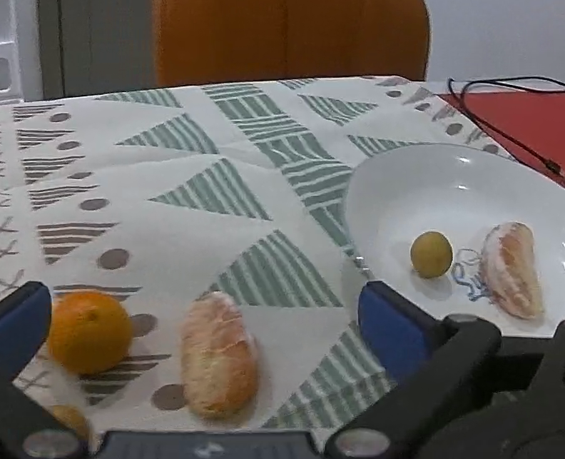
So how far away from us is the spot at pixel x=387, y=48 in this picture, in inches? Format: JSON
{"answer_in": 31.8}
Tell me the distance from the viewpoint to the spot at pixel x=518, y=100. (Unit: inches) Format: JSON
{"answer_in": 23.8}
Okay, the spot at pixel x=514, y=250 versus the spot at pixel x=324, y=48: which one's closer to the camera? Format: JSON
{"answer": "spot at pixel x=514, y=250"}
Judging by depth only, is the spot at pixel x=122, y=53 nearer to the viewer than the spot at pixel x=425, y=280? Format: JSON
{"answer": false}
How much distance separates the camera from the spot at pixel x=101, y=279, in inches? Format: JSON
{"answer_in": 11.1}
Calculate the distance from the spot at pixel x=425, y=280 to the spot at pixel x=324, y=48. (Unit: inches) Format: JSON
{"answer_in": 22.6}
The spot at pixel x=122, y=53 is how far from the spot at pixel x=101, y=279, in inches? Format: JSON
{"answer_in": 58.1}
The spot at pixel x=518, y=100 to the spot at pixel x=514, y=250, how far, in inches? Format: JSON
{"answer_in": 14.0}
